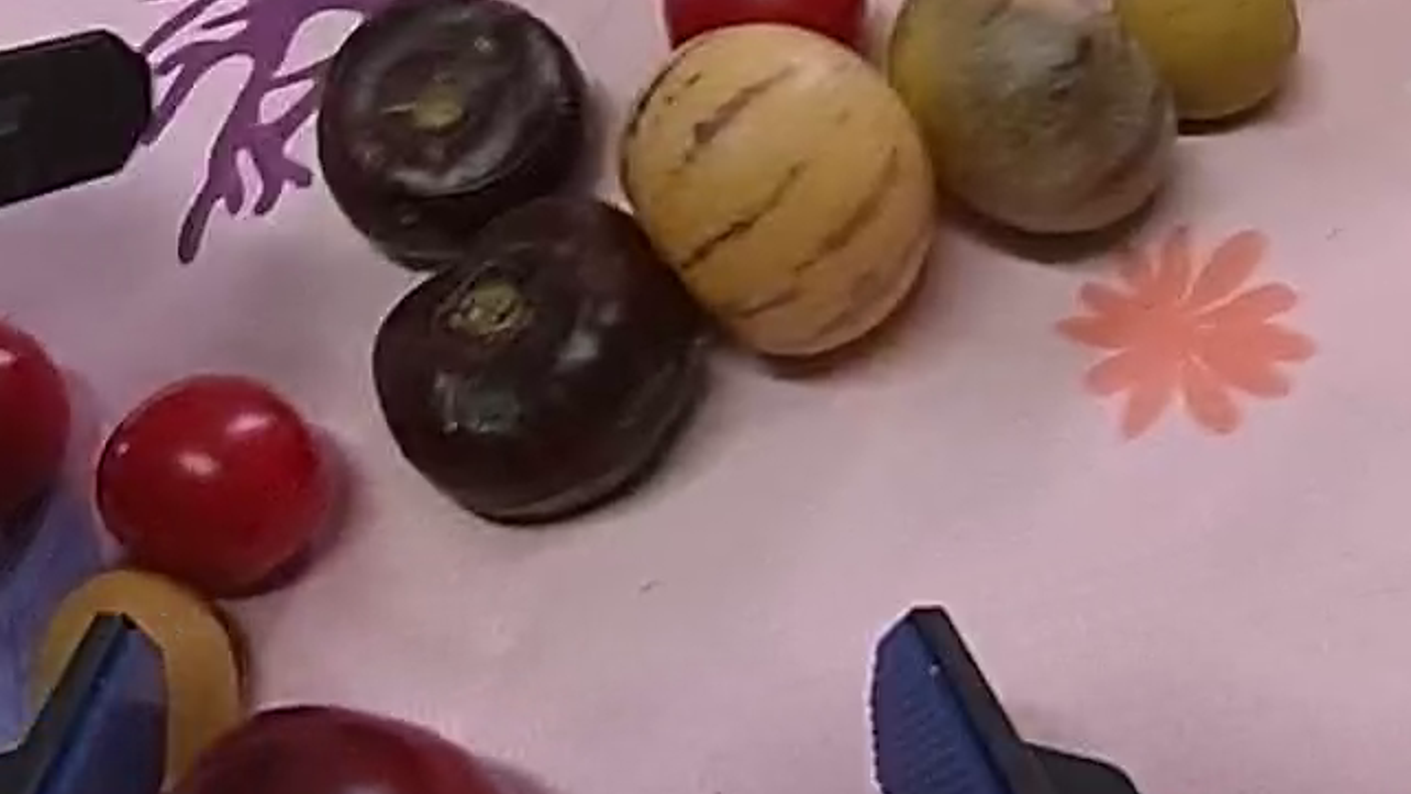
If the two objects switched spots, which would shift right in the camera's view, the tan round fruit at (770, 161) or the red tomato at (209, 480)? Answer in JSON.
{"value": "the red tomato"}
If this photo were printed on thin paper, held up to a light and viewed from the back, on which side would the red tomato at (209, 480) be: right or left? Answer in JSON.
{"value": "right"}
